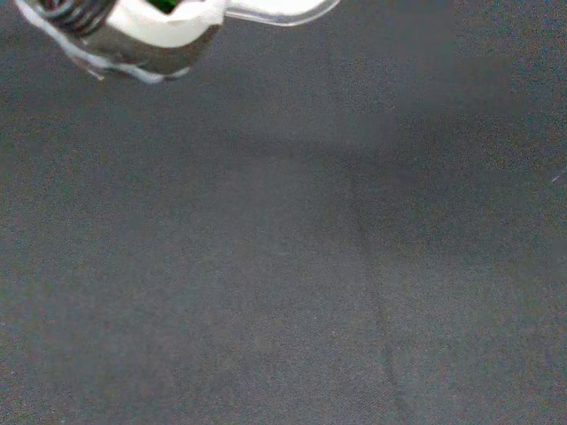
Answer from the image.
From the lens, the spot at (433,340) is about 23 cm away.
Of the pair the spot at (409,300) and the spot at (77,77), the one farther out is the spot at (77,77).
Taking depth into account, the spot at (433,340) and the spot at (378,369) are 3 cm apart.
The spot at (180,220) appears at a camera distance of 27 cm.
The z-distance from the camera to the spot at (410,178) is 30 cm.
Measured from the camera, the closer of the spot at (378,369) and the spot at (366,31) is the spot at (378,369).
The distance from the spot at (366,31) to the spot at (409,300) is 25 cm.
